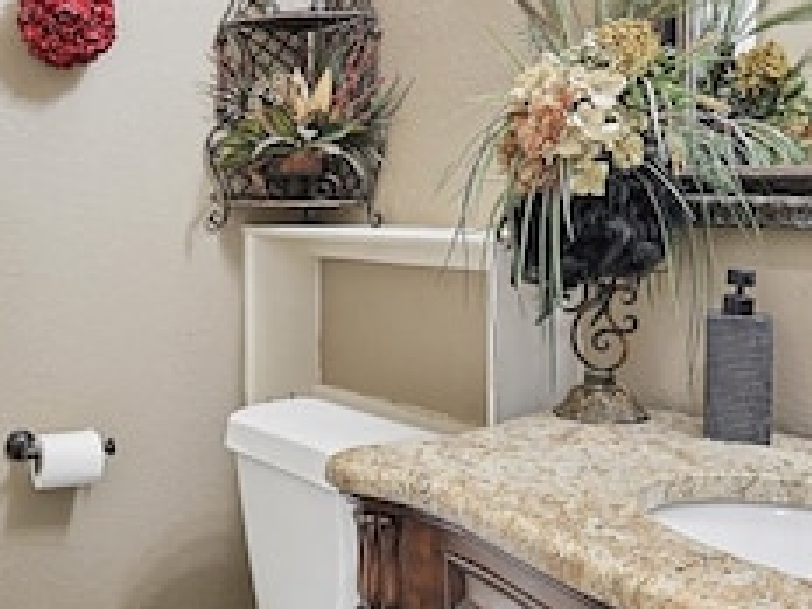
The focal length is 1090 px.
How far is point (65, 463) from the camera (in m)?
1.921
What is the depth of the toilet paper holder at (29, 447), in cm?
193.6
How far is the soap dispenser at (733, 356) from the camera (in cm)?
127.3
